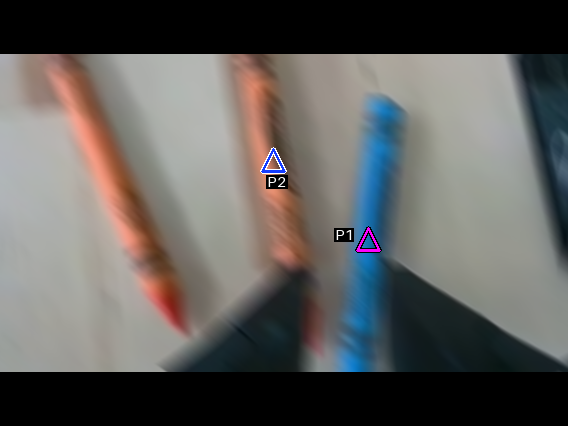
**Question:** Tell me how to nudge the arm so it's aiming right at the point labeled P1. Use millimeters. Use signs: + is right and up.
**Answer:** 7, 2

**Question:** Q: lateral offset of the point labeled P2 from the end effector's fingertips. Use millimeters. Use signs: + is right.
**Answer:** -19

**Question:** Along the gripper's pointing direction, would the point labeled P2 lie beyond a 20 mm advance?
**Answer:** yep

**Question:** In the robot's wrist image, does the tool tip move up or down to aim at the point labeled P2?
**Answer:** up

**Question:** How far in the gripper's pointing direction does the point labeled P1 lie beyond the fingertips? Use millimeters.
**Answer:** 25

